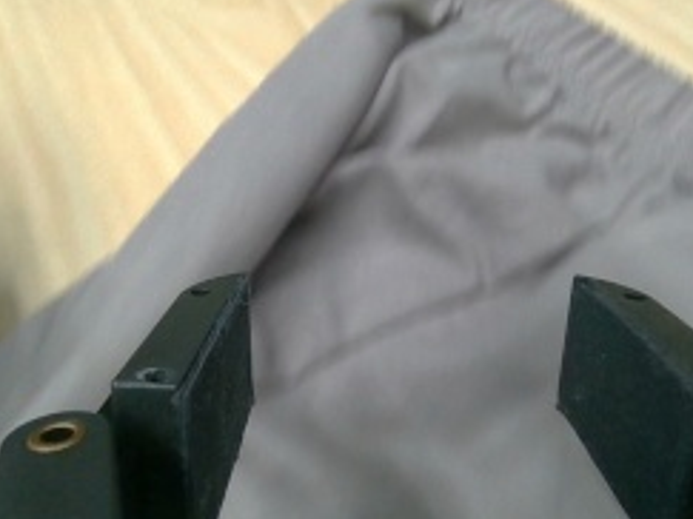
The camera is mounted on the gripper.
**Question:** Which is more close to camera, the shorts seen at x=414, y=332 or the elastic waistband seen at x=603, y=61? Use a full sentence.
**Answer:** In the comparison between the shorts seen at x=414, y=332 and the elastic waistband seen at x=603, y=61, the closer to the camera is the shorts.

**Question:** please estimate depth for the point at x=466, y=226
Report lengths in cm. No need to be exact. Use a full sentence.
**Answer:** The distance from the camera to the point at x=466, y=226 is 20cm.

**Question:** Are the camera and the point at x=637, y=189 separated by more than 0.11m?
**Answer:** Yes.

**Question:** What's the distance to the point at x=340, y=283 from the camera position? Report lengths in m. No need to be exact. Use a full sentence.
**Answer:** In this image, the depth of the point at x=340, y=283 is roughly 0.19m.

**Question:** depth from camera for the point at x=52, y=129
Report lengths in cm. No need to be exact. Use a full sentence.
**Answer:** In camera coordinates, the point at x=52, y=129 has a depth of 25cm.

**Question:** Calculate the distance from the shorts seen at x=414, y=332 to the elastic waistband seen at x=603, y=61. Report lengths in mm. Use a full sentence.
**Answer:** As the crow flies, the shorts seen at x=414, y=332 to the elastic waistband seen at x=603, y=61 is 136mm.

